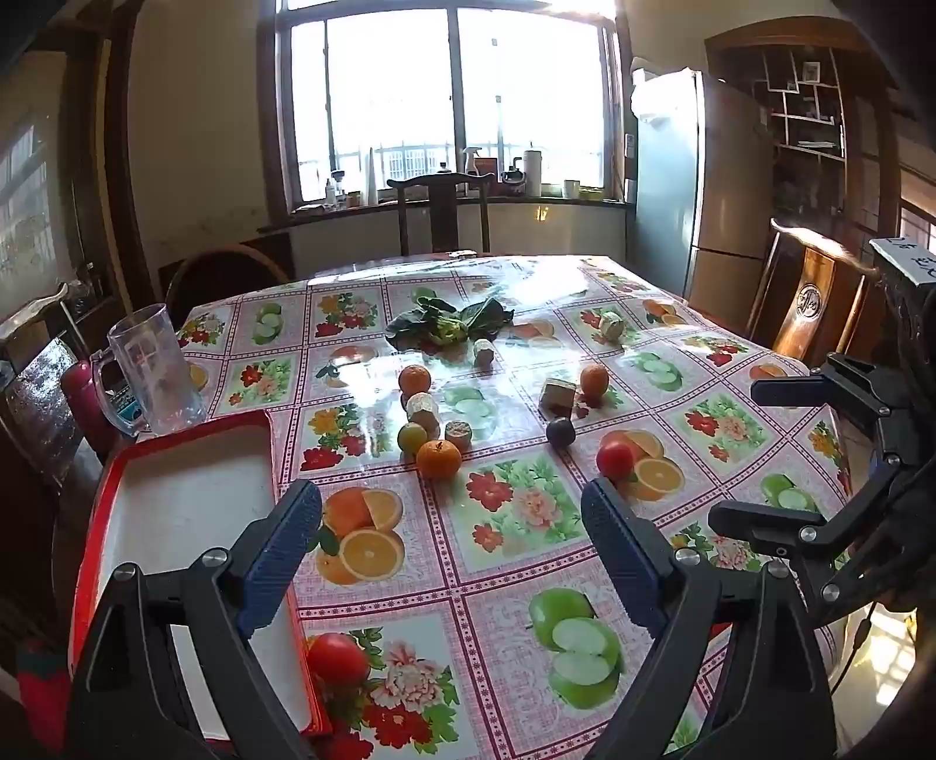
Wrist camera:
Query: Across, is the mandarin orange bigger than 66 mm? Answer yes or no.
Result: no
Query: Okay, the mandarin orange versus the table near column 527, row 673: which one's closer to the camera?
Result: the table
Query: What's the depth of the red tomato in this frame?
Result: about 265 mm
